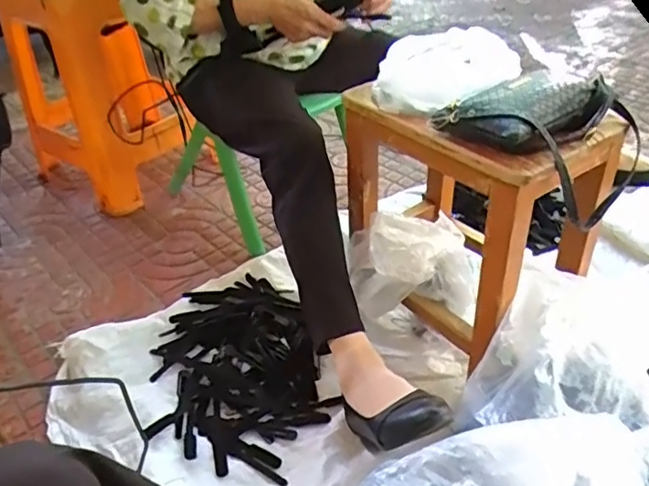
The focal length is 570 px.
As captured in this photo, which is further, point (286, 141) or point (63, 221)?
point (63, 221)

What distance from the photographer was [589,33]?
1.934 m

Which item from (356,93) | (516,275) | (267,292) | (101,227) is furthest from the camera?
(101,227)

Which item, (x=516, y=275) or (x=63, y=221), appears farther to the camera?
(x=63, y=221)

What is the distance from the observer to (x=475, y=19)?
2.098m

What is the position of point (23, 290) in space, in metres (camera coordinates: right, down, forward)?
(-0.598, 0.093, 1.129)

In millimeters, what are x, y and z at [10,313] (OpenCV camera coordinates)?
(-571, 129, 1034)

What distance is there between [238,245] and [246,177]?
24.6 centimetres

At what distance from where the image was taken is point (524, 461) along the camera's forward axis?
0.538 meters

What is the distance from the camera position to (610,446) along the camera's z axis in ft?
1.653

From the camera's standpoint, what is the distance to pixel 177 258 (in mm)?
1174

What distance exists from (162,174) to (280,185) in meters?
0.700

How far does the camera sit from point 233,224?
1238mm

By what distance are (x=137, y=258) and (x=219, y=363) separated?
39.4 centimetres

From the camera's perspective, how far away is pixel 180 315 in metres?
0.978

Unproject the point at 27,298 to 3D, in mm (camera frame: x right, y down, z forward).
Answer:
(-575, 107, 1103)

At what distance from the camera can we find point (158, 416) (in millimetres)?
815

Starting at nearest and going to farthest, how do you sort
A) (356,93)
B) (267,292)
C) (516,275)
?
(516,275), (356,93), (267,292)

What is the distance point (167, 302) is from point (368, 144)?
477 mm

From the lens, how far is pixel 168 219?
4.147 feet

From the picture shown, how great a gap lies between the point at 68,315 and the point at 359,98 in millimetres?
666

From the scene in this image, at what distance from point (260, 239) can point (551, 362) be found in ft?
2.084

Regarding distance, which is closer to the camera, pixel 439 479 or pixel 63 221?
pixel 439 479
